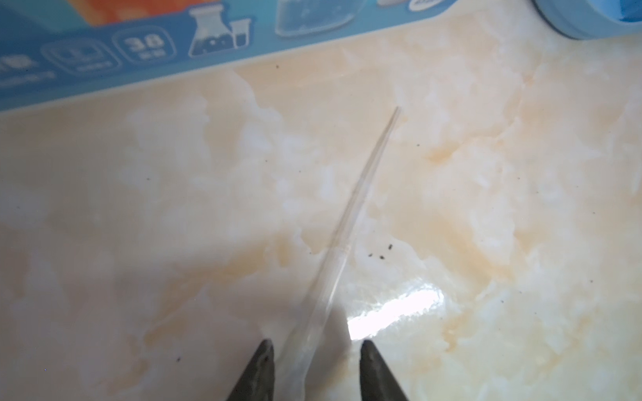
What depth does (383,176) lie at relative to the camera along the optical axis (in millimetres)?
112

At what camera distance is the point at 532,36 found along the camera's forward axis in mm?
135

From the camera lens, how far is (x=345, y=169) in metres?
0.108

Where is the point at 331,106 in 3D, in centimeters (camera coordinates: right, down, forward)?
(0.4, -3.6, 10.8)

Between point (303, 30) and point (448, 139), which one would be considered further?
point (448, 139)

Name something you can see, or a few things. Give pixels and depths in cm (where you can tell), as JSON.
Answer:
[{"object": "bench", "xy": [113, 215], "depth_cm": 8.7}, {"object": "clear dropper", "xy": [352, 215]}]

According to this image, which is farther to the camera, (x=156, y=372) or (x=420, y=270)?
(x=420, y=270)

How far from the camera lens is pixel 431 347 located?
11.3 cm

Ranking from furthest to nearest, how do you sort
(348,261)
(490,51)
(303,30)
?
(490,51), (348,261), (303,30)

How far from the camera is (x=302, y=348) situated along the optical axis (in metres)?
0.100

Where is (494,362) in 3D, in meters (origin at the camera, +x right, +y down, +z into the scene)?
(0.079, 0.069, 0.120)

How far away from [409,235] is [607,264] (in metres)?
0.116

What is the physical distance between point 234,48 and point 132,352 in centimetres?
9.9

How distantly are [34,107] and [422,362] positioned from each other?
0.538 feet

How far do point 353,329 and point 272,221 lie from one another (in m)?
0.052

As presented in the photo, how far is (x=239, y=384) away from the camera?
7.2 cm

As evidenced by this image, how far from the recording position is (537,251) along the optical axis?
12.9cm

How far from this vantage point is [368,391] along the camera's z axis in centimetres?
7.9
